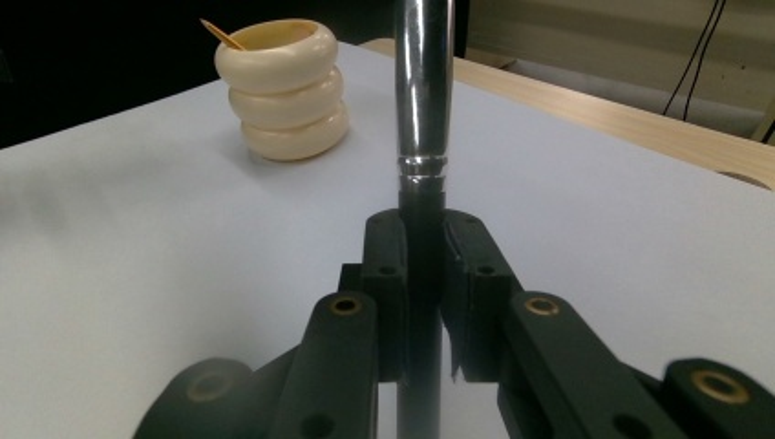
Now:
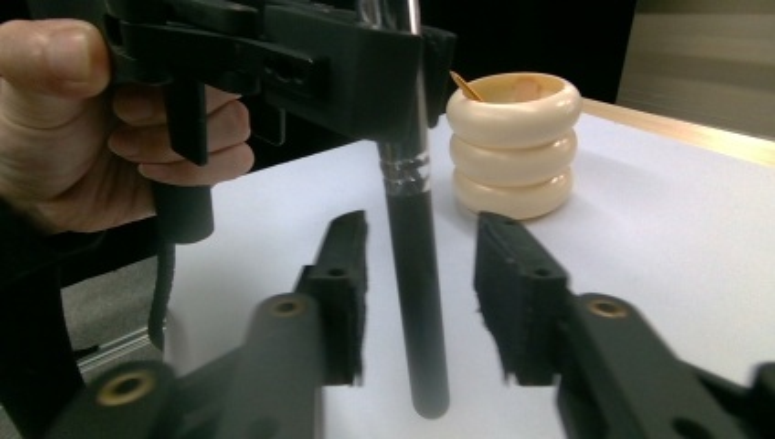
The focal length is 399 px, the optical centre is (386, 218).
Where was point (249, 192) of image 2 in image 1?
[45, 158]
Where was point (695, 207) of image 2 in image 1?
hidden
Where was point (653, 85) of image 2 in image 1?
[501, 28]
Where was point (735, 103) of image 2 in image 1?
[563, 44]
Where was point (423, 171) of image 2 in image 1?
moved
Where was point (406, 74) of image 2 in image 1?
moved
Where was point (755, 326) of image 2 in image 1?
hidden
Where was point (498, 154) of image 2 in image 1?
[267, 99]
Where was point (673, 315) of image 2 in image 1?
hidden
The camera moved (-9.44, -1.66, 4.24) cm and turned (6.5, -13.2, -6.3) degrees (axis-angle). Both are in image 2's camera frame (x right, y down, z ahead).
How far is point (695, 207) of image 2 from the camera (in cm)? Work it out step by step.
In image 1: hidden, so can't triangulate
Depth by eye ≈ 30.9 cm
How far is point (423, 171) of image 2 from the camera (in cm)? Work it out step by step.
In image 1: it moved, so can't triangulate
Depth by eye ≈ 10.0 cm
